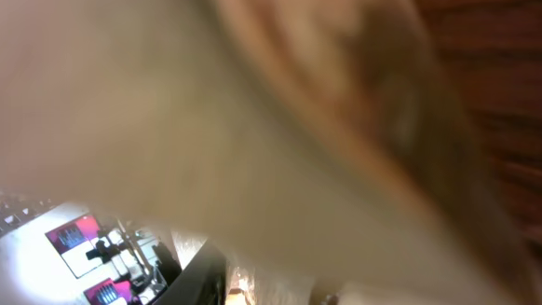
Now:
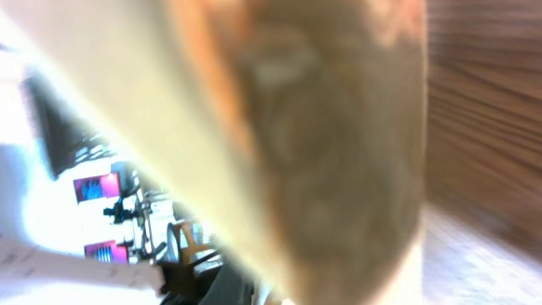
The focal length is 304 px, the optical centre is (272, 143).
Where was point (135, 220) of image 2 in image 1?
[125, 252]
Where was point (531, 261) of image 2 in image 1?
out of view
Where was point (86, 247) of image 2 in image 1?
[86, 293]
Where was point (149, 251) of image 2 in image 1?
[149, 274]
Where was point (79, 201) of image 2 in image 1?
[61, 252]
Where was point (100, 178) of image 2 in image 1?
[74, 223]
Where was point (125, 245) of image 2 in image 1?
[124, 279]
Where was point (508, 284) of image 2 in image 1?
out of view
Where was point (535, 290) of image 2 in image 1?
out of view
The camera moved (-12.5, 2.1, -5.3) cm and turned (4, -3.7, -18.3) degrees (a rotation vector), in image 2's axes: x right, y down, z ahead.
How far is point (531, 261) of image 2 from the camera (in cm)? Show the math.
In image 1: out of view, so can't triangulate
Depth by eye ≈ 15.8 cm
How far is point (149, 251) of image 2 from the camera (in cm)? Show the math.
In image 1: (149, 274)
Lens distortion: small
Corrected for the turn = (149, 274) rotated by (-4, 3.7, 18.3) degrees = (130, 253)
Disparity in x = 130 - 149 = -19 px
Pixels from centre = 130 - 272 = -142 px
Depth = (focal length * move right - pixels from centre * move ahead) / disparity = (304 * (-12.5) - (-142) * (-5.3)) / (-19) = (-3800 - 752.6) / (-19) = -4552.6 / (-19) = 239.6 cm
